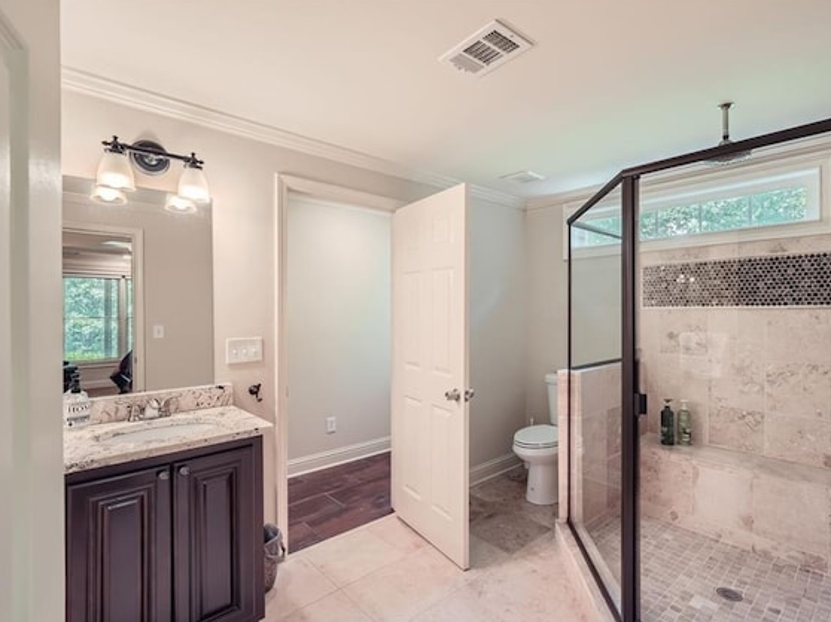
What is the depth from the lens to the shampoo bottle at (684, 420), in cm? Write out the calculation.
Opposite edges: (684, 400), (684, 445)
Real span across the view ≈ 29.5 cm
Span in the image = 445 - 400 = 45 px
Focal length ≈ 430 px
Distance from the camera = focal length * real span / span in the image = 430 * 29.5 / 45 = 281.9 cm
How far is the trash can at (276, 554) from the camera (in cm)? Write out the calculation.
Opposite edges: (268, 523), (267, 593)
Real span across the view ≈ 34.8 cm
Span in the image = sqrt((268 - 267)^2 + (593 - 523)^2) = 70 px
Distance from the camera = focal length * real span / span in the image = 430 * 34.8 / 70 = 213.8 cm
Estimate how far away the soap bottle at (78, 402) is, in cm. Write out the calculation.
Opposite edges: (76, 378), (76, 427)
Real span across the view ≈ 20.9 cm
Span in the image = 427 - 378 = 49 px
Distance from the camera = focal length * real span / span in the image = 430 * 20.9 / 49 = 183.4 cm
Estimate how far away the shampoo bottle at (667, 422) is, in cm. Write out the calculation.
Opposite edges: (666, 398), (668, 446)
Real span across the view ≈ 30.9 cm
Span in the image = sqrt((668 - 666)^2 + (446 - 398)^2) = 48 px
Distance from the camera = focal length * real span / span in the image = 430 * 30.9 / 48 = 276.8 cm
